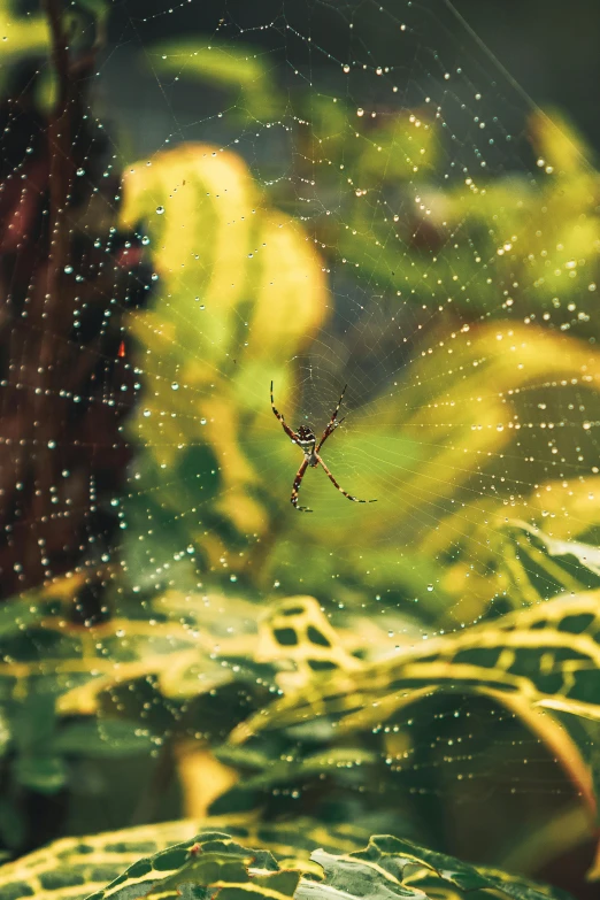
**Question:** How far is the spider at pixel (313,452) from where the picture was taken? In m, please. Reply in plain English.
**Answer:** The spider at pixel (313,452) sits 0.330 meters from the camera.

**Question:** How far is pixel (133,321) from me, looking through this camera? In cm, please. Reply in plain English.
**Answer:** Looking through the camera, pixel (133,321) is about 31.0 centimeters away.

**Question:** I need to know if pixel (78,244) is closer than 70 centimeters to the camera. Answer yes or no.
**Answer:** yes

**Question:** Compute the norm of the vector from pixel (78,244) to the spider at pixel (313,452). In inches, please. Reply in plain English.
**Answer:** The spider at pixel (313,452) lies at a distance from pixel (78,244) of about 3.7 inches.

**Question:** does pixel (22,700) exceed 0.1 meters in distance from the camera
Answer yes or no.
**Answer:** yes

